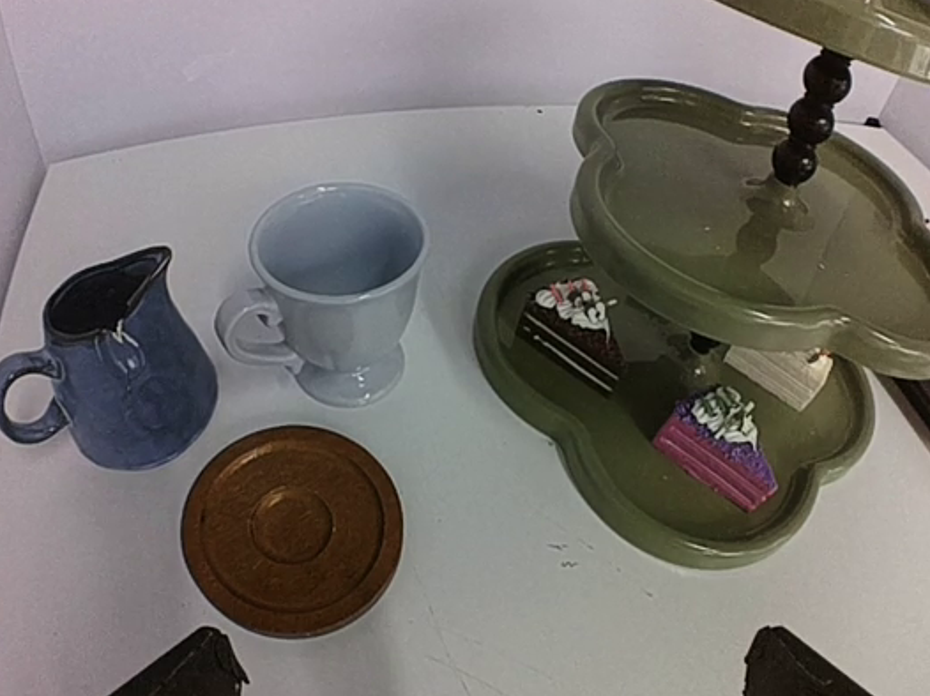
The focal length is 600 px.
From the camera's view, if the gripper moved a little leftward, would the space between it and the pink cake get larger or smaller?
larger
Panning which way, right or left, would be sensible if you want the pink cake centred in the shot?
right
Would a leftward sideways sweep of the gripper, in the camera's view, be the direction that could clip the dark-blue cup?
yes
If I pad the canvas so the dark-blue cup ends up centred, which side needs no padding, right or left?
right
